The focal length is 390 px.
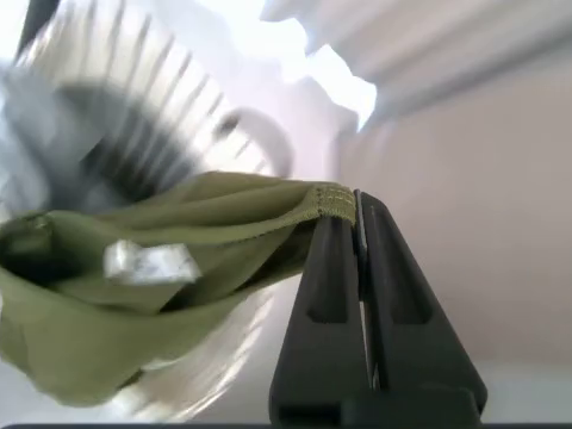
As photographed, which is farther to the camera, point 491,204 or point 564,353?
point 491,204

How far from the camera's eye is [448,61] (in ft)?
4.087

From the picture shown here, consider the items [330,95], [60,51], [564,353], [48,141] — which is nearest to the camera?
[48,141]

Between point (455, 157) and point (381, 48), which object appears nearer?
point (455, 157)

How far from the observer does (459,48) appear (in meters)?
1.195

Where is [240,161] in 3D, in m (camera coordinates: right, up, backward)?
(-0.067, 0.080, -0.590)

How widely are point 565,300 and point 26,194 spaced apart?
3.193 ft

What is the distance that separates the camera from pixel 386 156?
1.247 metres

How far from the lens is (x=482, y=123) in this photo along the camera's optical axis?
1055mm

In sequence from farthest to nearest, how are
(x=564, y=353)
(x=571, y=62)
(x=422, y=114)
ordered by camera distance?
1. (x=422, y=114)
2. (x=571, y=62)
3. (x=564, y=353)

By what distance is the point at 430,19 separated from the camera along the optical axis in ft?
3.685

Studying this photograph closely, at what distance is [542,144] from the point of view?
915 mm

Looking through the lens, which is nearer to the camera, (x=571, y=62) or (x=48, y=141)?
(x=48, y=141)

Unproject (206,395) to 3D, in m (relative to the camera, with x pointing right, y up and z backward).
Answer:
(-0.100, -0.232, -0.504)

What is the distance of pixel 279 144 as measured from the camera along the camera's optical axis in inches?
49.24

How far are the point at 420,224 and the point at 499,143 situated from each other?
307 millimetres

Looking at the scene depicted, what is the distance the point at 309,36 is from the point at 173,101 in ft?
2.738

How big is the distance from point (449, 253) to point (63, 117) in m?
0.904

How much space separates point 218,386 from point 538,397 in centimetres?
70.2

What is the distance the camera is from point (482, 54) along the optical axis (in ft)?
3.926

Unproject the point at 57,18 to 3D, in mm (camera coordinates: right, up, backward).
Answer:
(-265, 229, -469)

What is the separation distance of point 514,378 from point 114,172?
0.972 meters

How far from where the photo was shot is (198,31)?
1134mm
